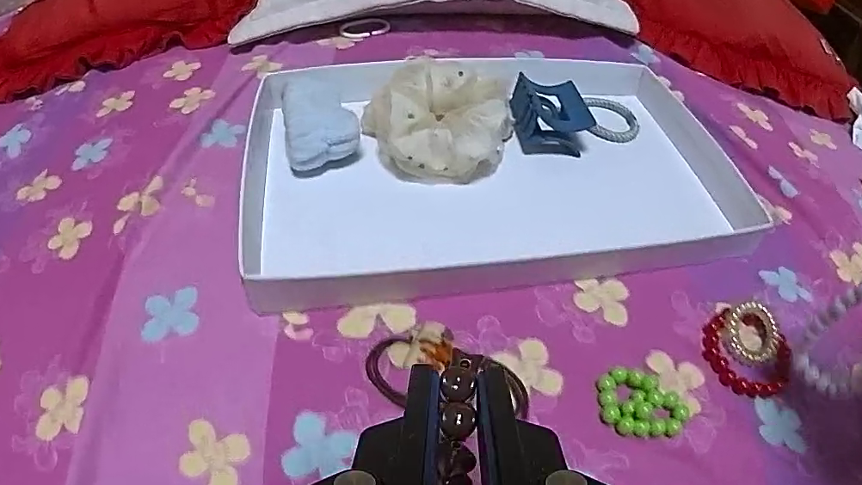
How wide should I open the fingers to get around the light blue fluffy clip? In millimetres, please. Roughly is fine. Answer in JSON.
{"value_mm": 49}
How far into the scene is the light blue fluffy clip, counting from the camera? In millimetres, please. Roughly is fine. Answer in JSON.
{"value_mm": 332}
